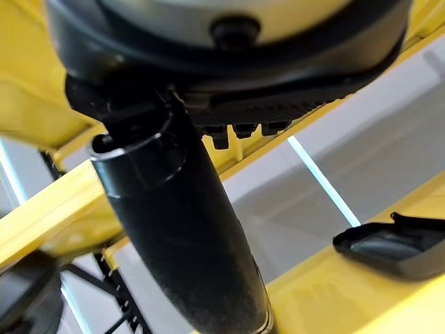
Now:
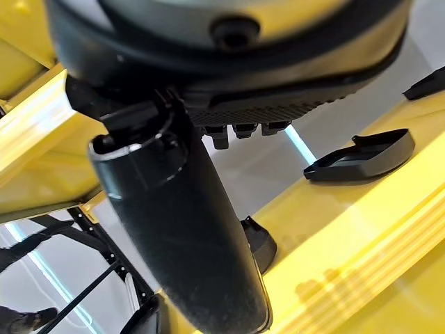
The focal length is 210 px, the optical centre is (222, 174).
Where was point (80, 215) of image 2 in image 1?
[101, 259]
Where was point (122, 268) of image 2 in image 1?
[134, 319]
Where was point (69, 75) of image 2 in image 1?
on the gripper
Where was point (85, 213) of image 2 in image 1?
[107, 257]
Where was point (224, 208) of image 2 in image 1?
on the gripper
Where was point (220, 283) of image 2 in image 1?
on the gripper
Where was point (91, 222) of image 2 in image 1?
[111, 266]
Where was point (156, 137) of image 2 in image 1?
on the gripper
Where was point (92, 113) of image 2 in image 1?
on the gripper
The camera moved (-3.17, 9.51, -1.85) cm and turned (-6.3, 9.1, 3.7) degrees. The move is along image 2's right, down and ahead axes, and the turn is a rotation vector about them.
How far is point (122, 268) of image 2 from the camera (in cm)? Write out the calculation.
In image 1: (134, 319)
Lens distortion: small
With the camera's turn undone = (134, 319) rotated by (6.3, -9.1, -3.7) degrees = (109, 303)
Disparity in y = 303 - 268 = 35 px
Pixels from centre = 303 - 174 = 129 px
Depth = (focal length * move down - pixels from centre * move ahead) / disparity = (210 * 9.51 - 129 * (-1.85)) / 35 = (1997.1 - (-238.65)) / 35 = 2235.75 / 35 = 63.9 cm
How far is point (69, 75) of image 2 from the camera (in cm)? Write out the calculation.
In image 1: it moves with the camera, so can't triangulate
Depth ~ 5.8 cm
